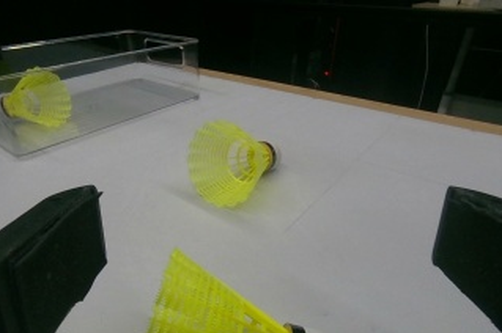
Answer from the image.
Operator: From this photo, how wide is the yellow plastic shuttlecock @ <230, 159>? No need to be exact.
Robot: 6 centimetres
